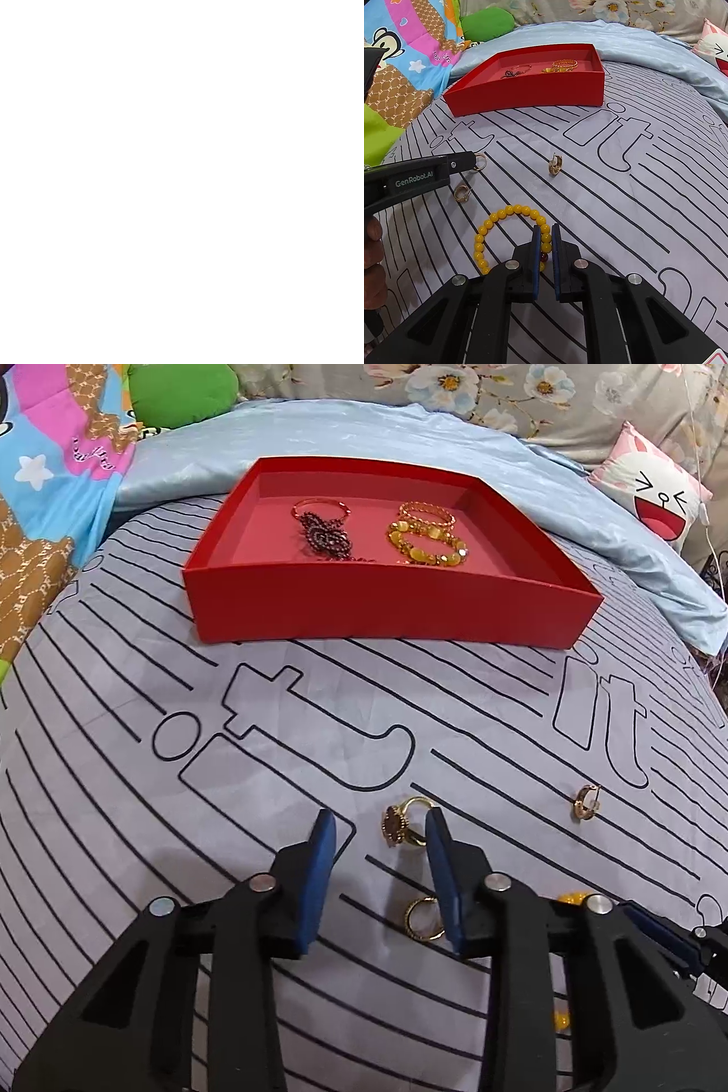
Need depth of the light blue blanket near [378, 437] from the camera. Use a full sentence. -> The depth at the light blue blanket near [378, 437] is 0.409 m.
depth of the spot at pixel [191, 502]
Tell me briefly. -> The depth of the spot at pixel [191, 502] is 0.283 m.
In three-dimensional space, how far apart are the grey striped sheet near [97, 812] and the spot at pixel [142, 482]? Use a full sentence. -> The estimated distance from the spot at pixel [142, 482] to the grey striped sheet near [97, 812] is 0.364 m.
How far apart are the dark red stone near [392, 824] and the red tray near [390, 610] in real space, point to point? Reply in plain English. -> Straight-line distance, the dark red stone near [392, 824] to the red tray near [390, 610]: 0.105 m.
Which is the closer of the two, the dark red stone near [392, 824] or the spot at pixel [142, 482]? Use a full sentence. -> Comparing the dark red stone near [392, 824] with the spot at pixel [142, 482], the nearer to the camera is the dark red stone near [392, 824].
